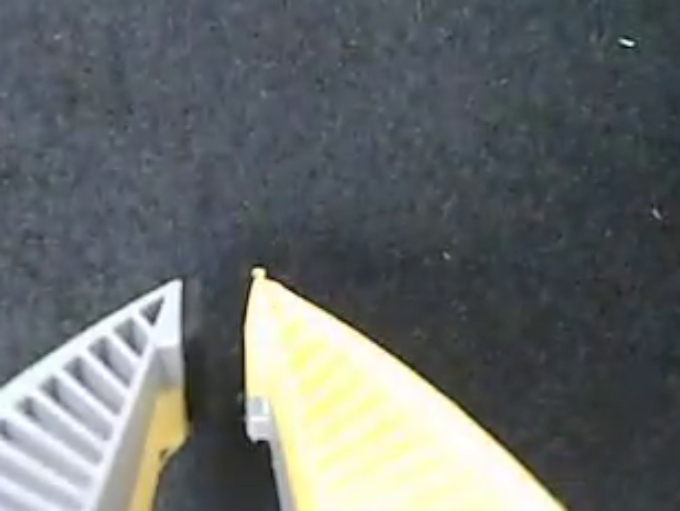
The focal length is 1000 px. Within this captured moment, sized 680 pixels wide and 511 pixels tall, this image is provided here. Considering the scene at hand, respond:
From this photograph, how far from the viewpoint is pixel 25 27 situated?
146 mm

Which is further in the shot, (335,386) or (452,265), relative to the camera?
(452,265)

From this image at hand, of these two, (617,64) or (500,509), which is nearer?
(500,509)

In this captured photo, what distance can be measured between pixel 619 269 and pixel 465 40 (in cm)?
4.2

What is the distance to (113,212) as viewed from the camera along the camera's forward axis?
0.148 metres

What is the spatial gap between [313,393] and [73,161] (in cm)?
5.8

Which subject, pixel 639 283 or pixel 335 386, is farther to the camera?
pixel 639 283

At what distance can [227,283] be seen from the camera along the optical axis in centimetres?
14.9

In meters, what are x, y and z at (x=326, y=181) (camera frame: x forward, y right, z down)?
(0.152, -0.002, -0.011)

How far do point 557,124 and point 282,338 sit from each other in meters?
0.060

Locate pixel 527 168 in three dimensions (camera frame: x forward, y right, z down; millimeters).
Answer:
(156, 28, -13)

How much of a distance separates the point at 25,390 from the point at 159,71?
0.059 metres

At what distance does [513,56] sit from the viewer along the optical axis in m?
0.156

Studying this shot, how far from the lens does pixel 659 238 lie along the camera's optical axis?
0.158 meters

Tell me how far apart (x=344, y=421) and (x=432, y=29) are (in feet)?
0.233

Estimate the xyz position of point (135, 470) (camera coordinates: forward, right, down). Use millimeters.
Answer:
(110, -22, 23)

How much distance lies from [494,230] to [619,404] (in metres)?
0.031

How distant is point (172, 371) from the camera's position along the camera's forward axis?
12.2cm

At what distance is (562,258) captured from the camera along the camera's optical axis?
0.156m

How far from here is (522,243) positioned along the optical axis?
15.5 centimetres

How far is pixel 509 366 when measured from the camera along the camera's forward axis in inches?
6.09
